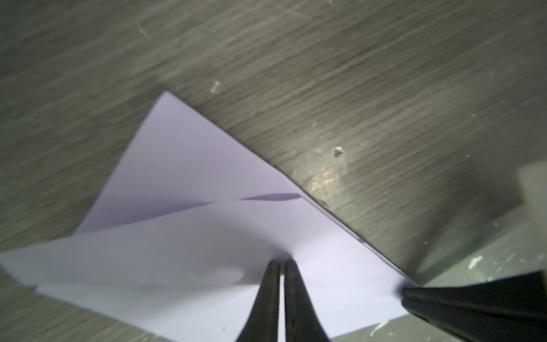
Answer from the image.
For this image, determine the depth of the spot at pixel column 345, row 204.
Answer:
approximately 3.6 inches
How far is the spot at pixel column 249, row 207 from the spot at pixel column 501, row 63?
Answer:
approximately 5.0 inches
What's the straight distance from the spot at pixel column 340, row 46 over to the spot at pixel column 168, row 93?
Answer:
approximately 2.5 inches
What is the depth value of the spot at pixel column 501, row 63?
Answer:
approximately 3.3 inches
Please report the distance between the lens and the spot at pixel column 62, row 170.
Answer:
approximately 2.6 inches
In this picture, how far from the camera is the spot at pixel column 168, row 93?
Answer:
approximately 2.5 inches
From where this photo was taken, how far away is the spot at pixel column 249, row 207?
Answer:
approximately 3.2 inches
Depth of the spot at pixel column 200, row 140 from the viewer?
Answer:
approximately 2.8 inches
